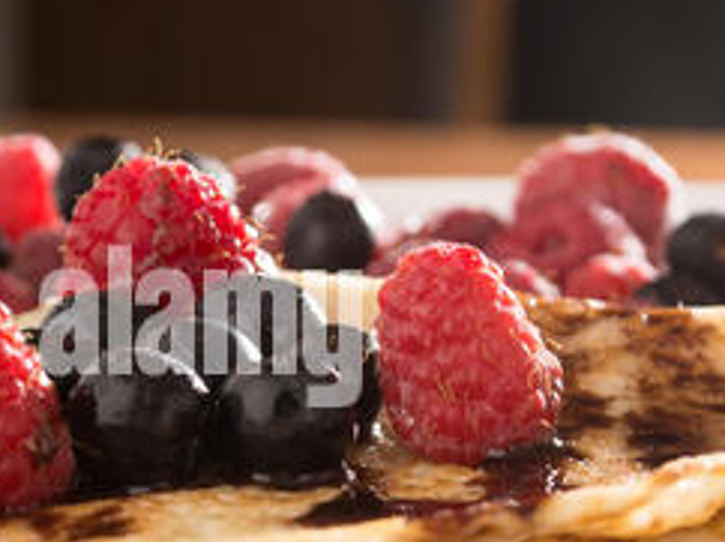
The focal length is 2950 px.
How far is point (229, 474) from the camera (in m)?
0.30
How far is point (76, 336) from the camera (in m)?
0.30
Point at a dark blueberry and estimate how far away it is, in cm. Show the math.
Pixel: (139, 420)
Edge pixels: (82, 474), (190, 369)
Size in pixels = sqrt((190 - 82)^2 + (474 - 369)^2) = 151 px
Real size: about 1.5 cm
Depth = focal length * real size / size in pixels = 2950 * 1.5 / 151 = 29.3 cm
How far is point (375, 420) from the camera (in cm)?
31.1
